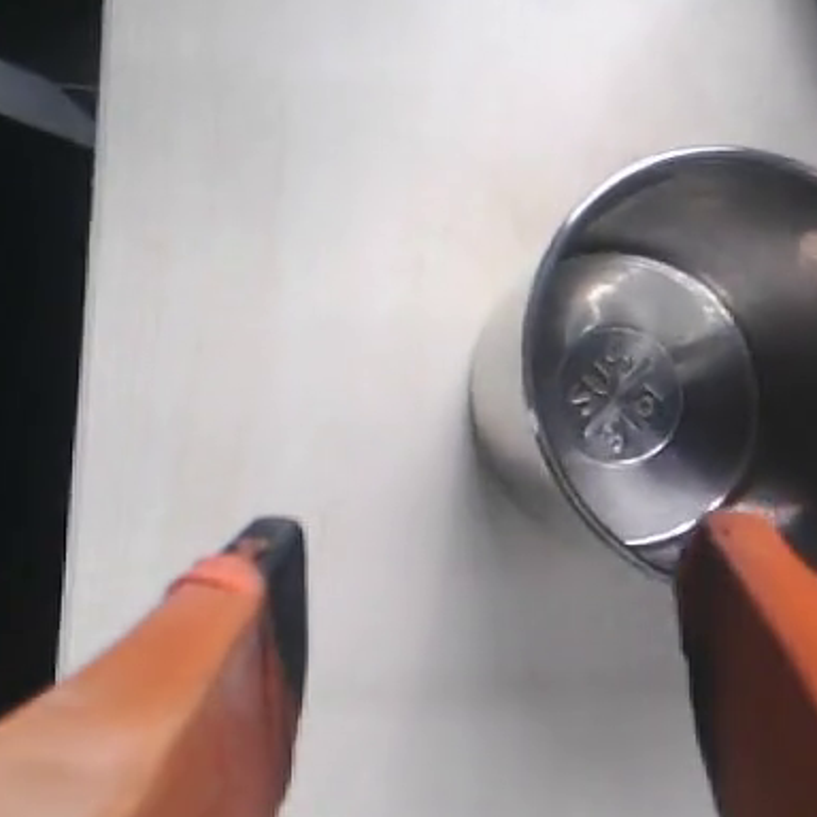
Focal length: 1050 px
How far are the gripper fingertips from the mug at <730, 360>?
About 14.9 centimeters straight-line.
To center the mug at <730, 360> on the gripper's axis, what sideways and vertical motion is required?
You'd move 5.5 centimeters to the right and 2.9 centimeters down.
